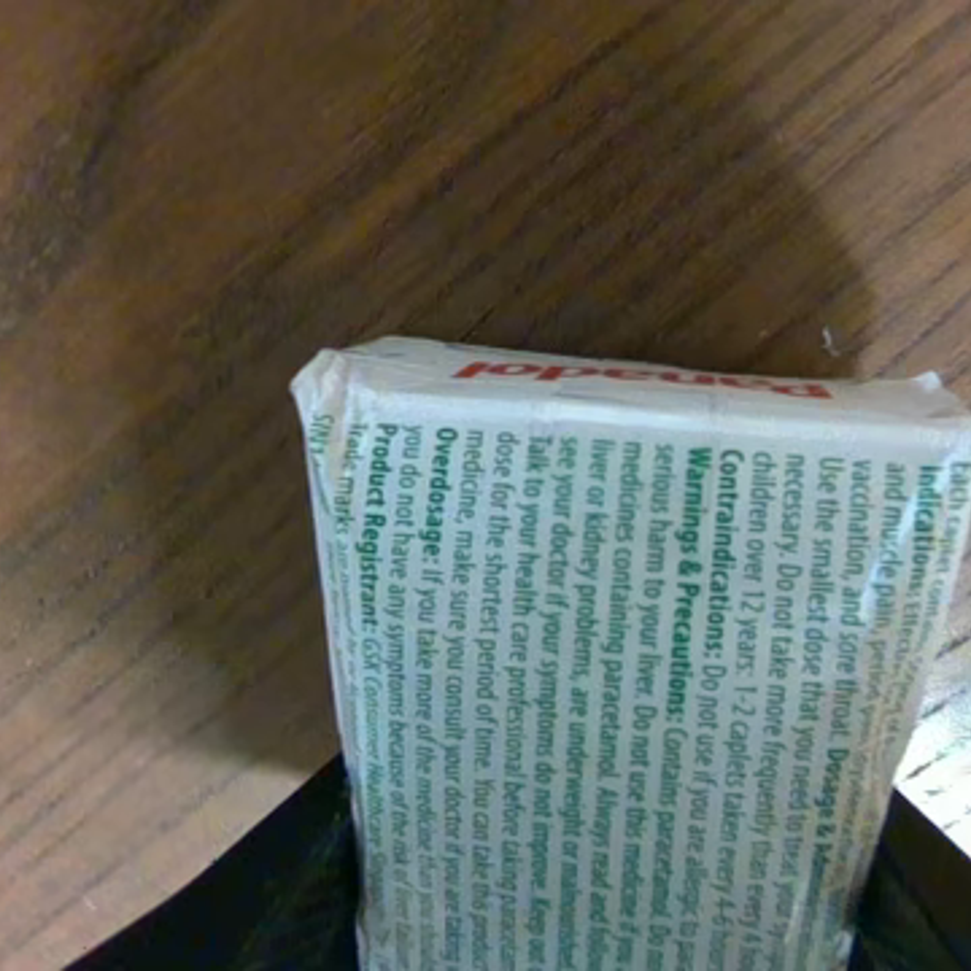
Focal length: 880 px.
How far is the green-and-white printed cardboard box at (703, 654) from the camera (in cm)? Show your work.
True size: about 4.6 cm
Edges: (327, 654), (934, 654)
Apparent size = 934 - 327 = 607 px
Depth = focal length * true size / apparent size = 880 * 4.6 / 607 = 6.7 cm
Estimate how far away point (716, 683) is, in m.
0.065
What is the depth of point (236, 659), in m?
0.094
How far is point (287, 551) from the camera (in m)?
0.090
